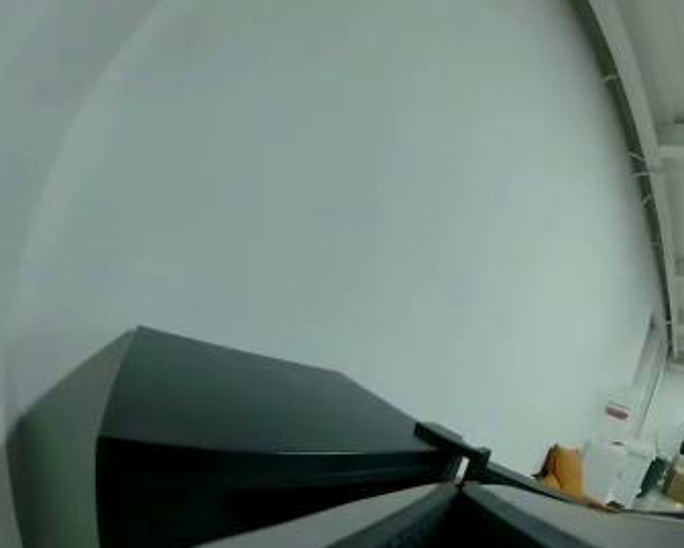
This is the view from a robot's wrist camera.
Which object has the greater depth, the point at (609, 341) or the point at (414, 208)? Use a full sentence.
Comparing the point at (414, 208) and the point at (609, 341), the more distant object is the point at (609, 341).
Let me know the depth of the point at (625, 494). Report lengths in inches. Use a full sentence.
In this image, the depth of the point at (625, 494) is roughly 59.3 in.
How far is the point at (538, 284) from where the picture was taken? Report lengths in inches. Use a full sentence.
The point at (538, 284) lies at roughly 38.2 in from the camera.
